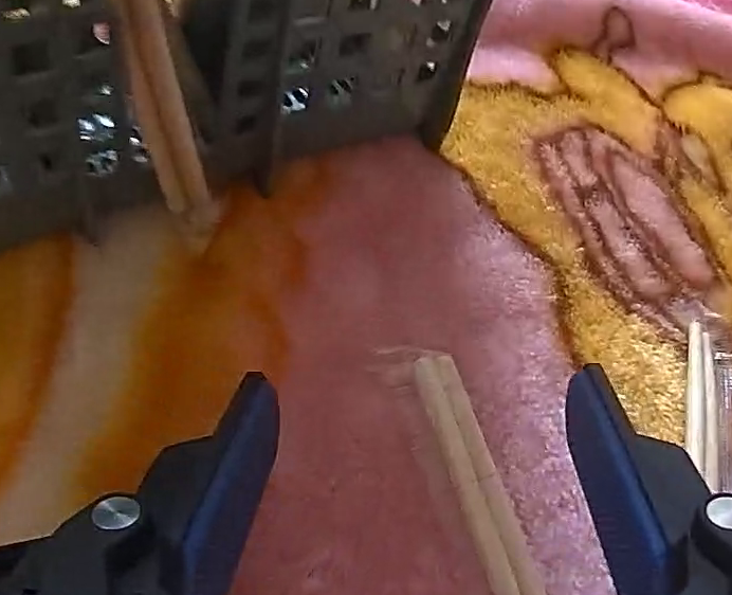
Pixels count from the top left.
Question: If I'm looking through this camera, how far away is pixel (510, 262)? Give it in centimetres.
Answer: About 17.8cm

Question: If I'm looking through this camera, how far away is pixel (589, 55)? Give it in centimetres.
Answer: About 25.4cm

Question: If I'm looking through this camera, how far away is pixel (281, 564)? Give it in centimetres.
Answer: About 12.2cm

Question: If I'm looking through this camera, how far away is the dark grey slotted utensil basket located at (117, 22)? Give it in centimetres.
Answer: About 11.2cm

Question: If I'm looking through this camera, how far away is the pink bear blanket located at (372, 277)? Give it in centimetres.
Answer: About 16.5cm

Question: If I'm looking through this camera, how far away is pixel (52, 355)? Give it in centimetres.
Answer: About 13.4cm

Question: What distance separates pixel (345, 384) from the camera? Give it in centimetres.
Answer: About 14.7cm

